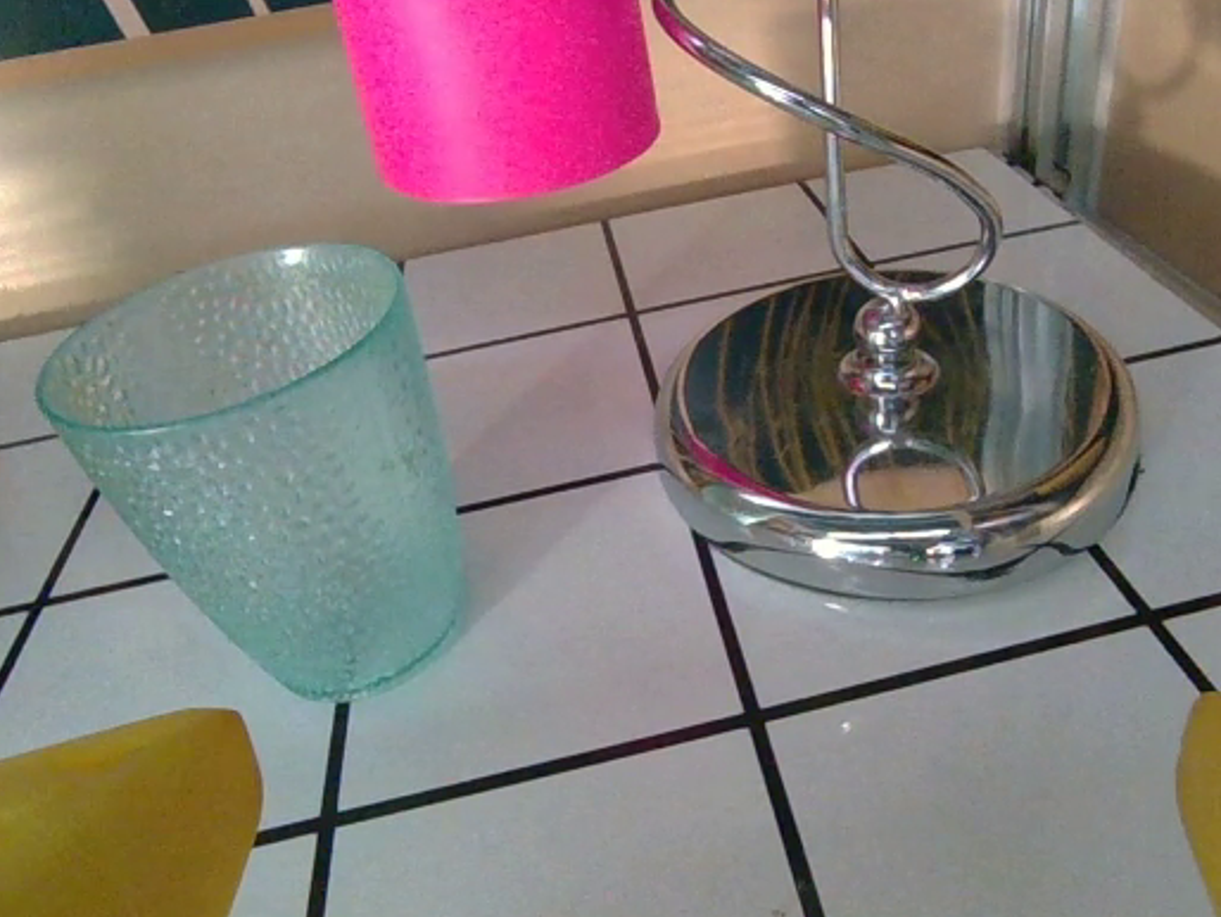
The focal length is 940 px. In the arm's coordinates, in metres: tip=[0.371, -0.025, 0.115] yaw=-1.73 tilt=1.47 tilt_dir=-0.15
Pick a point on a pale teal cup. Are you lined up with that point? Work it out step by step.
Pale teal cup: pixel (264, 471)
Going straight down, the gripper lands: below the image
Error right in the image ≈ -0.089 m
Error up in the image ≈ 0.088 m
Image right, in the arm's axes = (cos(yaw), sin(yaw)) = (cos(-1.73), sin(-1.73)) = (-0.159, -0.987)
Image up, in the arm's axes = (-sin(yaw), cos(yaw)) = (0.987, -0.159)
Move = error right × image right + error up × image up = -0.089 × (-0.159, -0.987) + 0.088 × (0.987, -0.159) = (0.101, 0.074) m
Target = tip + move = (0.371, -0.025) + (0.101, 0.074) = (0.472, 0.049) m
Distance to move = √(0.101² + 0.074²) = 0.125 m
Lined up (within 0.02 m)? 0.125 ≥ 0.02, so no
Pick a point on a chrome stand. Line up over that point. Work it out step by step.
Chrome stand: pixel (891, 424)
Going straight down, the gripper lands: below the image
Error right in the image ≈ 0.048 m
Error up in the image ≈ 0.177 m
Image right, in the arm's axes = (cos(yaw), sin(yaw)) = (cos(-1.73), sin(-1.73)) = (-0.159, -0.987)
Image up, in the arm's axes = (-sin(yaw), cos(yaw)) = (0.987, -0.159)
Move = error right × image right + error up × image up = 0.048 × (-0.159, -0.987) + 0.177 × (0.987, -0.159) = (0.167, -0.076) m
Target = tip + move = (0.371, -0.025) + (0.167, -0.076) = (0.538, -0.101) m
Distance to move = √(0.167² + (-0.076)²) = 0.183 m
Lined up to begin with (within 0.02 m)? 0.183 ≥ 0.02, so no
